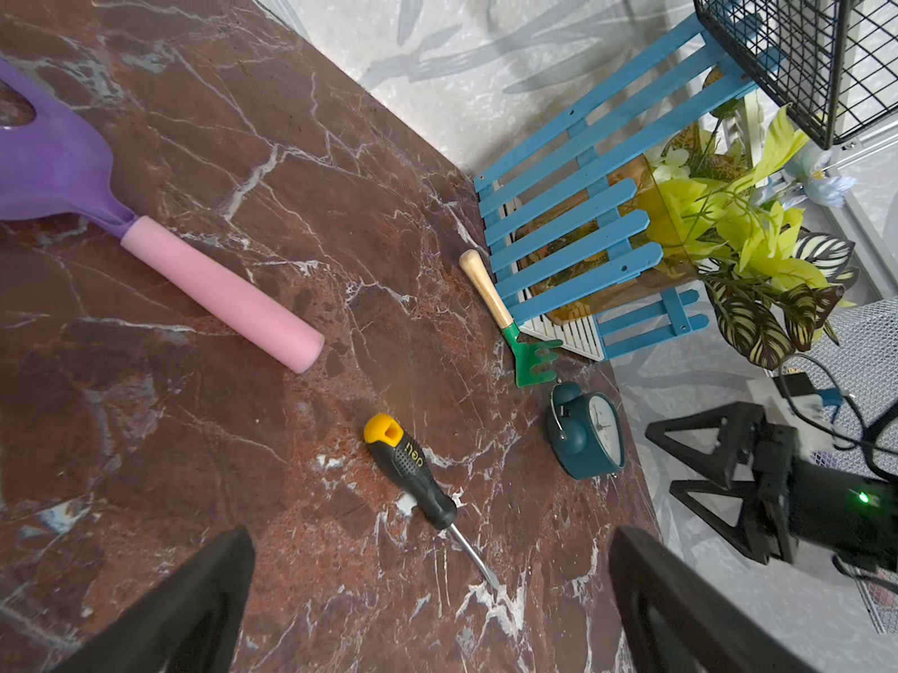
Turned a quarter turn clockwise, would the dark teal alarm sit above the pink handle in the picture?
no

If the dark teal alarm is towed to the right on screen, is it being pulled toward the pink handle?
no

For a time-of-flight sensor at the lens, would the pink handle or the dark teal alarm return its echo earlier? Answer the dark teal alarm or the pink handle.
the pink handle

